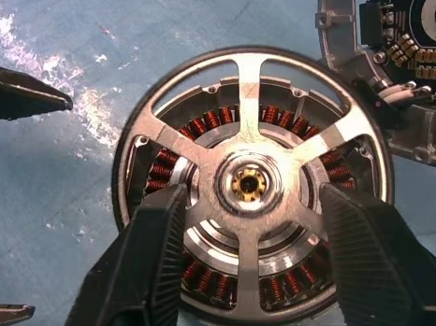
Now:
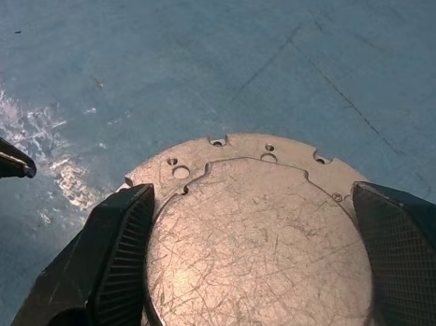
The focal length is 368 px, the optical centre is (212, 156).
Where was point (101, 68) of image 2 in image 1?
[104, 14]
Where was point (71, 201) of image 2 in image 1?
[99, 140]
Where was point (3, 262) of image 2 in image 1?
[56, 194]
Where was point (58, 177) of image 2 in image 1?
[85, 121]
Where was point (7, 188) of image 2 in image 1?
[45, 135]
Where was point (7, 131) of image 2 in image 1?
hidden
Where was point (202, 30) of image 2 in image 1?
out of view
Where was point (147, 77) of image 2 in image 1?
[147, 17]
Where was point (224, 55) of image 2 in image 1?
out of view
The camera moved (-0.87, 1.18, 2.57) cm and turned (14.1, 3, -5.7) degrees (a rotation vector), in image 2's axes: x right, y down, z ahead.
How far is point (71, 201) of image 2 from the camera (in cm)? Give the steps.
Match in image 1: (99, 140)
Lens distortion: small
With the camera's turn undone = (99, 140) rotated by (-14.1, -3, 5.7) degrees = (73, 219)
Shift in y = 219 - 201 = 18 px
Pixels from centre = 219 - 156 = 63 px
Depth = (focal length × move down - pixels from centre × move ahead) / shift = (368 × 1.18 - 63 × 2.57) / 18 = (434.24 - 161.91) / 18 = 272.33 / 18 = 15.1 cm
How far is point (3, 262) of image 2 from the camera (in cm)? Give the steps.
Match in image 1: (56, 194)
Lens distortion: too large to triangulate
Depth ≈ 13.2 cm
